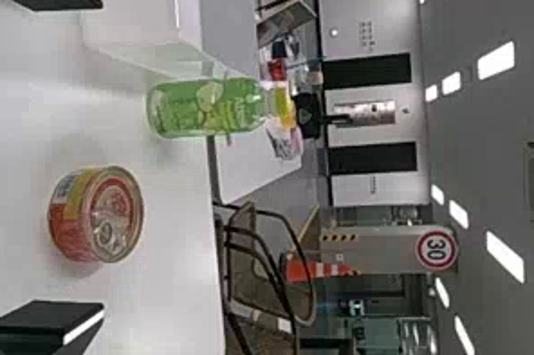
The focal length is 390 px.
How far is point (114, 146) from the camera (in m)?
0.36
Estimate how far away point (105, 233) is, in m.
0.30
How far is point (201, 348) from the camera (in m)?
0.51
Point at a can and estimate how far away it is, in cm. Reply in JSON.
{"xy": [96, 215], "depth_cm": 29.2}
